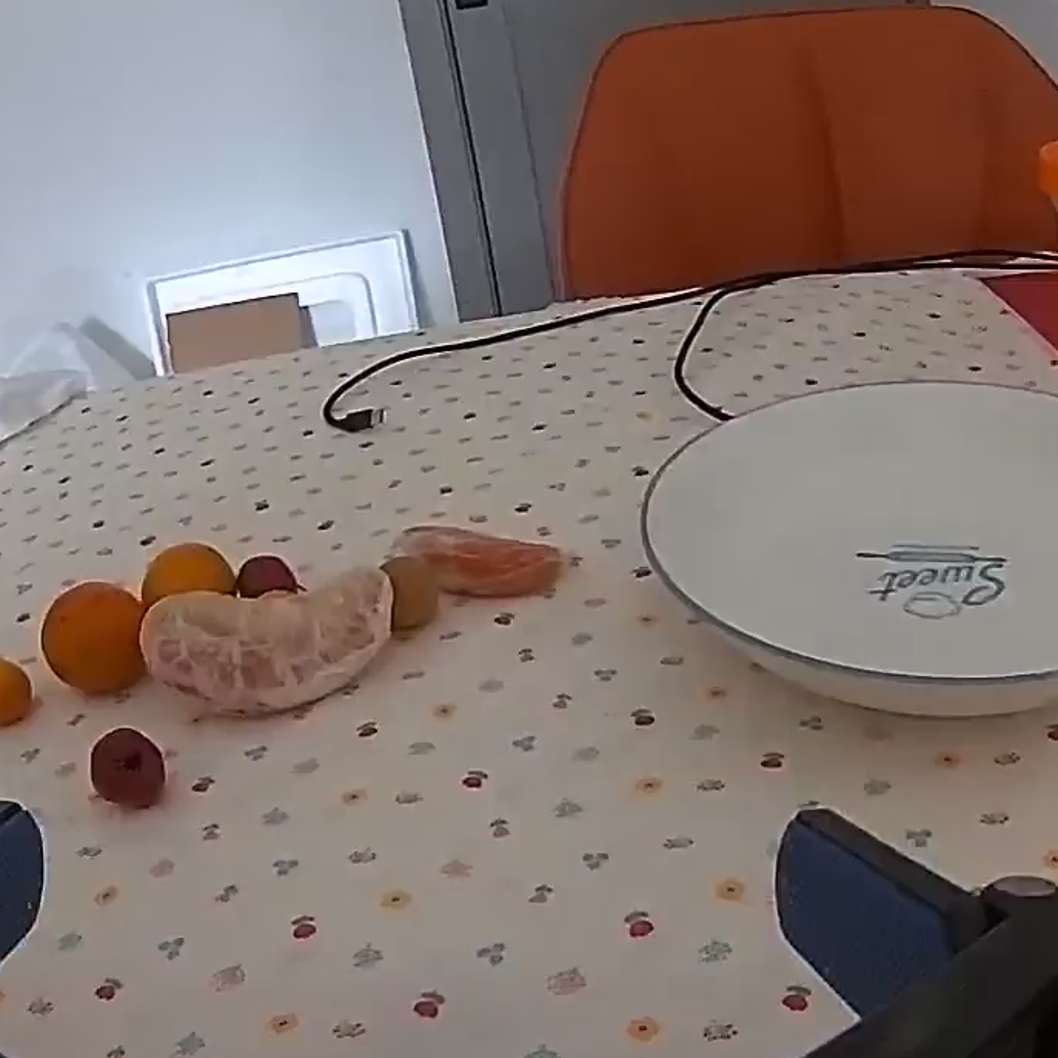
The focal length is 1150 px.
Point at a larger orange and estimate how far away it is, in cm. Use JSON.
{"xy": [93, 624], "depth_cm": 41.2}
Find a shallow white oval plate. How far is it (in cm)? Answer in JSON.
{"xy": [906, 547], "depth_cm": 39.5}
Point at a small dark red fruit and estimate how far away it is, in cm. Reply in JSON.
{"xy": [127, 770], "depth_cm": 35.3}
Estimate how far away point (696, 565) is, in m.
0.38
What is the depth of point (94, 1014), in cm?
28.2
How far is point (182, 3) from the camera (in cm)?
176.0
